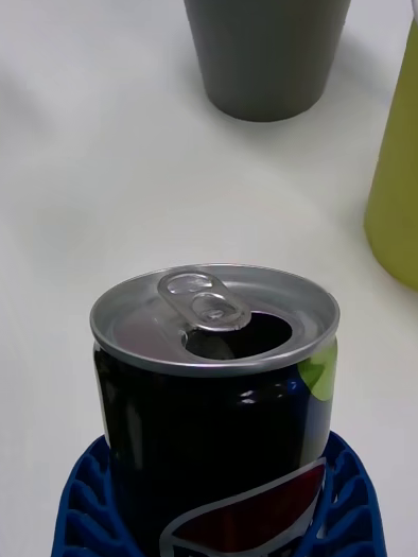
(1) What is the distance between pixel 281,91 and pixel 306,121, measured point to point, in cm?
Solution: 5.2 centimeters
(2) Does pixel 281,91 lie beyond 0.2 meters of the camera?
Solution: Yes.
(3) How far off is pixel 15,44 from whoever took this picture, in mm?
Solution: Close to 606 millimeters.
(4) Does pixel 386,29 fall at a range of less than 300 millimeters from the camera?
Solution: No.
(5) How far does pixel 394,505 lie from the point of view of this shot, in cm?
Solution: I'd say 31.3 centimeters.
